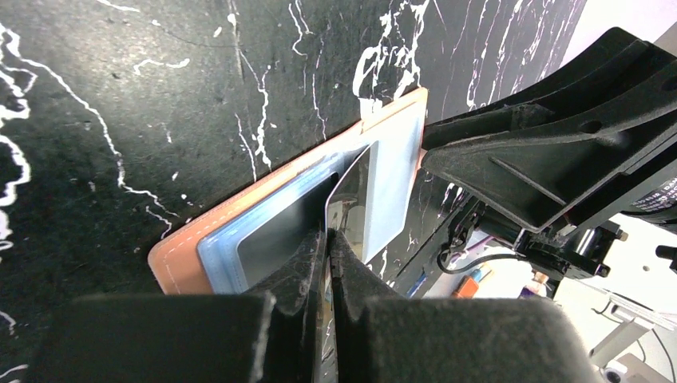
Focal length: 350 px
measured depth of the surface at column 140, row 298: 3 cm
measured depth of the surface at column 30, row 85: 6 cm
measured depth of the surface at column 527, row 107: 20 cm
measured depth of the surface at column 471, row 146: 18 cm
